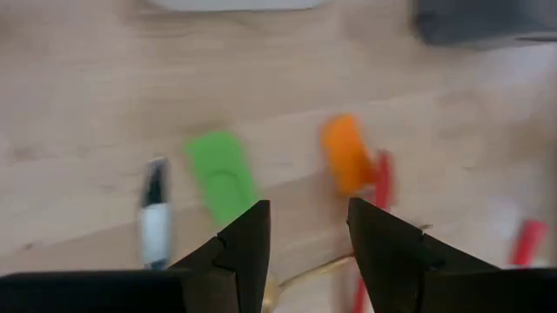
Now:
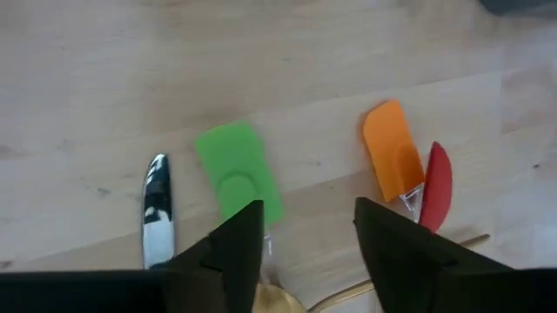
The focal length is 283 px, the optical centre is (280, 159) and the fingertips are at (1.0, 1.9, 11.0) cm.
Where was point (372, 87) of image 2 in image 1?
[330, 104]
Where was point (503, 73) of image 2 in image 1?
[436, 94]
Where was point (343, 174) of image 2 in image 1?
[308, 173]
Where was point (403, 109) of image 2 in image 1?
[356, 121]
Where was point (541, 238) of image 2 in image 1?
[479, 229]
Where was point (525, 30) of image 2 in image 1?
[454, 60]
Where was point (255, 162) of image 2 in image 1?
[237, 163]
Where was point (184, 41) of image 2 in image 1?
[175, 65]
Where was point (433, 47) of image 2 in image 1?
[379, 72]
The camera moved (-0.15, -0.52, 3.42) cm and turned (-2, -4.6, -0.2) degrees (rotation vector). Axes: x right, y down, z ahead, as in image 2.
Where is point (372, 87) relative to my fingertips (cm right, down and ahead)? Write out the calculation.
In image 1: (330, 104)
Lens distortion: small, but there's too little parallax to triangulate reliably
Depth by eye ≈ 16.6 cm
Right of the camera = (x − centre x) × depth / focal length = (372 − 280) × 16.6 / 283 = 5.4 cm
Down from the camera = (y − centre y) × depth / focal length = (87 − 159) × 16.6 / 283 = -4.2 cm
From the fingertips = (right, down, depth) − fingertips = (5.4, -4.2, 16.6) − (1.0, 1.9, 11.0) = (4.4, -6.1, 5.6) cm
Between the fingers? no
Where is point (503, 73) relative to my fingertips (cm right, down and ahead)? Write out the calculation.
In image 1: (436, 94)
Lens distortion: small
Corrected for the turn = (436, 94) rotated by (2, 4.6, 0.2) degrees = (469, 81)
Parallax in x = 469 − 503 = -34 px
Pixels from centre = 469 − 280 = 189 px
Depth = (focal length × move right − pixels from centre × move ahead) / parallax = (283 × (-0.15) − 189 × 3.42) / (-34) = (-42.45 − 646.38) / (-34) = -688.83 / (-34) = 20.3 cm
Right of the camera ≈ 16.3 cm
Down from the camera ≈ -6.2 cm
From the fingertips = (right, down, depth) − fingertips = (16.3, -6.2, 20.3) − (1.0, 1.9, 11.0) = (15.3, -8.1, 9.3) cm
Between the fingers? no
